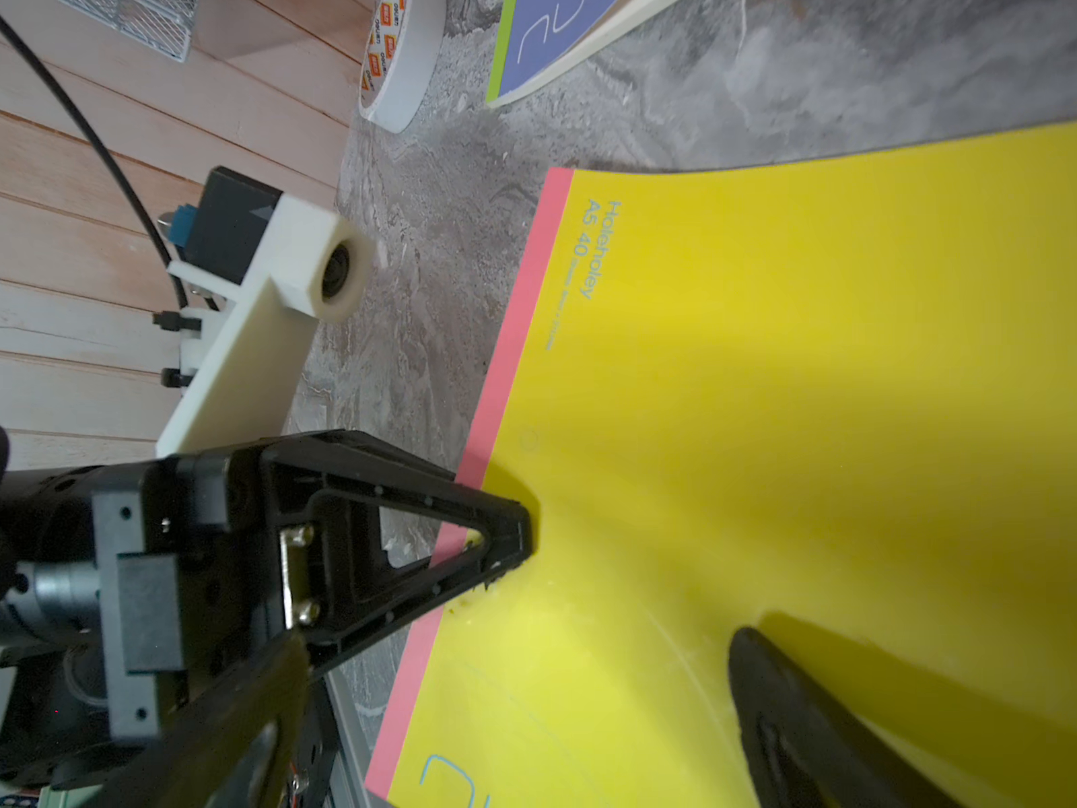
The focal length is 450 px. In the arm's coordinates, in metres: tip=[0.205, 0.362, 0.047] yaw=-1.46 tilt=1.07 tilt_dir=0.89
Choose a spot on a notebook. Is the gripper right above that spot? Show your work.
Notebook: pixel (835, 422)
Where the gripper would land: (633, 629)
Offset right in the picture: about 0.050 m
Offset up in the picture: about 0.044 m
Picture right, in the arm's axes = (cos(yaw), sin(yaw)) = (cos(-1.46), sin(-1.46)) = (0.111, -0.994)
Picture up, in the arm's axes = (-sin(yaw), cos(yaw)) = (0.994, 0.111)
Move = offset right * picture right + offset up * picture up = 0.050 * (0.111, -0.994) + 0.044 * (0.994, 0.111) = (0.049, -0.045) m
Target = tip + move = (0.205, 0.362) + (0.049, -0.045) = (0.254, 0.317) m
Distance to move = sqrt(0.049^2 + (-0.045)^2) = 0.067 m
Lined up (within 0.02 m)? 0.067 >= 0.02, so no
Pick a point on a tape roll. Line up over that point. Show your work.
Tape roll: pixel (404, 40)
Where the gripper would land: (633, 629)
Offset right in the picture: about -0.146 m
Offset up in the picture: about 0.289 m
Picture right, in the arm's axes = (cos(yaw), sin(yaw)) = (cos(-1.46), sin(-1.46)) = (0.111, -0.994)
Picture up, in the arm's axes = (-sin(yaw), cos(yaw)) = (0.994, 0.111)
Move = offset right * picture right + offset up * picture up = -0.146 * (0.111, -0.994) + 0.289 * (0.994, 0.111) = (0.271, 0.177) m
Target = tip + move = (0.205, 0.362) + (0.271, 0.177) = (0.476, 0.539) m
Distance to move = sqrt(0.271^2 + 0.177^2) = 0.324 m
Lined up before the move (within 0.02 m)? 0.324 >= 0.02, so no
